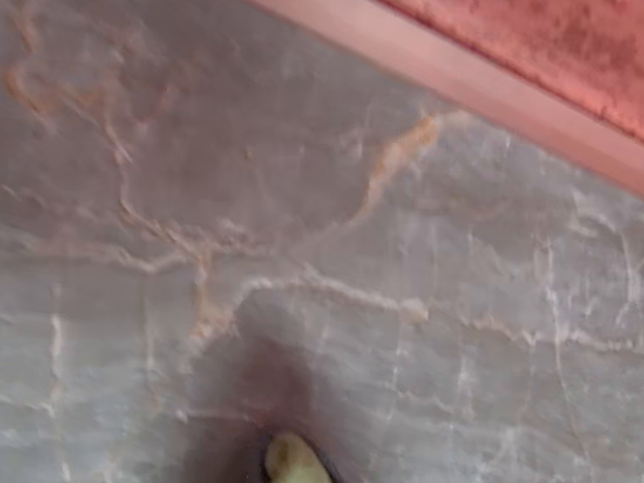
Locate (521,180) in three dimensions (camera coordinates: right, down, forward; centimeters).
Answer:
(6.6, -1.9, 20.6)

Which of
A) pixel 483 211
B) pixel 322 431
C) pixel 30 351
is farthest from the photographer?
pixel 483 211

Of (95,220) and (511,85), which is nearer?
(95,220)

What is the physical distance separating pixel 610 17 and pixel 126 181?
0.505 ft

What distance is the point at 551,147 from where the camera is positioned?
0.21 metres

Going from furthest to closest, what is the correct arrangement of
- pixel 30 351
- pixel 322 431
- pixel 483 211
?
pixel 483 211, pixel 322 431, pixel 30 351

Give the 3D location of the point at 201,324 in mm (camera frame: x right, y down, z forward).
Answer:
(-34, 21, 159)

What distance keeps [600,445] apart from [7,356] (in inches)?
7.51

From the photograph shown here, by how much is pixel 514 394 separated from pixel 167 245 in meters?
0.12

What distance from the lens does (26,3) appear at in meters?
0.15

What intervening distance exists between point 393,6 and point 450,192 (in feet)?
0.20

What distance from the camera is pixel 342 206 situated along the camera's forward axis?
17.9cm

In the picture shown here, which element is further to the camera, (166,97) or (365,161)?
(365,161)

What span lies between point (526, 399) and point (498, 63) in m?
0.11

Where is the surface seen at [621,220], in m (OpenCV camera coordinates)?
(0.106, -0.007, 0.223)

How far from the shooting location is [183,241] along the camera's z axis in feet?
0.52

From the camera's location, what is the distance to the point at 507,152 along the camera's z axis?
0.20 m

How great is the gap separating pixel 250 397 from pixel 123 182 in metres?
0.07

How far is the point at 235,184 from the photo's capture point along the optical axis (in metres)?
0.17

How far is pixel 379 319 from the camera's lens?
181mm

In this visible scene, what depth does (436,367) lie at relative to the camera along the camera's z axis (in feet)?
0.61

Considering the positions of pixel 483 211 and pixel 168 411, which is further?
pixel 483 211

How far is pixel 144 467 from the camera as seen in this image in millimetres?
150
